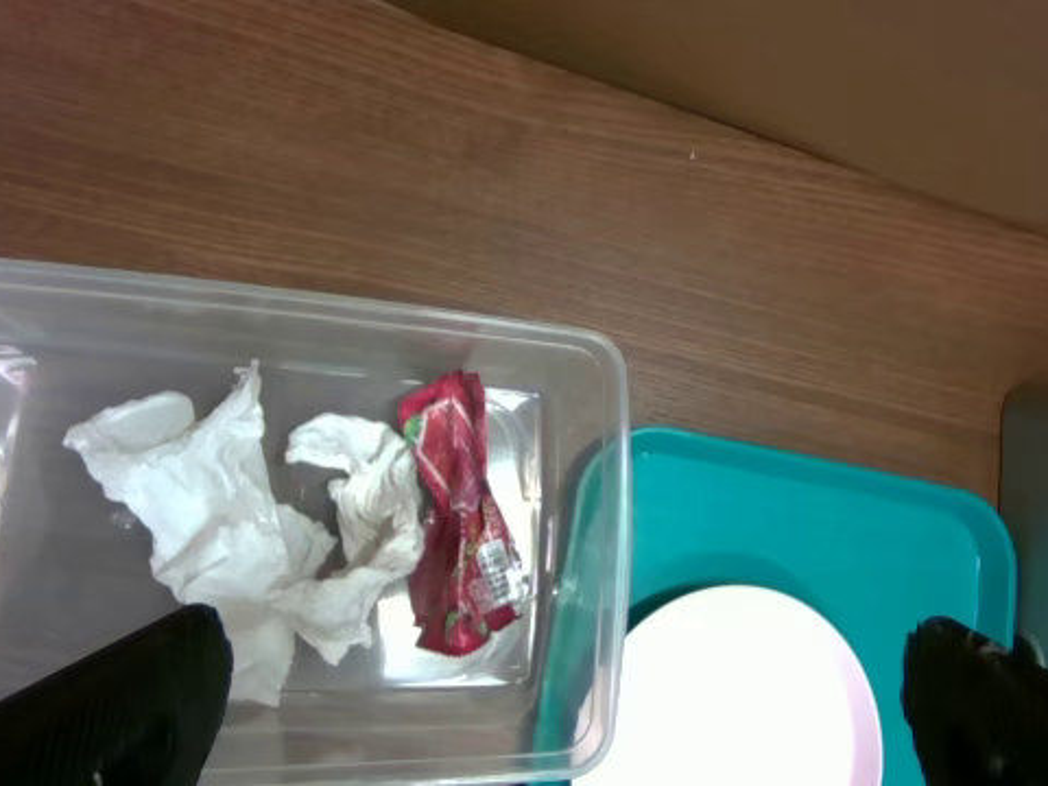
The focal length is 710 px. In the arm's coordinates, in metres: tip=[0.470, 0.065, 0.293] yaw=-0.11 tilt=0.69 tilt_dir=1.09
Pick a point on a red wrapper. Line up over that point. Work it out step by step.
Red wrapper: at (463, 586)
Going straight down, the gripper lands at: (416, 555)
Error right in the image ≈ 0.023 m
Error up in the image ≈ -0.015 m
Image right, in the arm's axes = (cos(yaw), sin(yaw)) = (cos(-0.11), sin(-0.11)) = (0.994, -0.110)
Image up, in the arm's axes = (-sin(yaw), cos(yaw)) = (0.110, 0.994)
Move = error right × image right + error up × image up = 0.023 × (0.994, -0.110) + (-0.015) × (0.110, 0.994) = (0.021, -0.017) m
New position = tip + move = (0.470, 0.065) + (0.021, -0.017) = (0.491, 0.048) m
Distance to move = √(0.021² + (-0.017)²) = 0.027 m
Already lined up (within 0.02 m)? 0.027 ≥ 0.02, so no
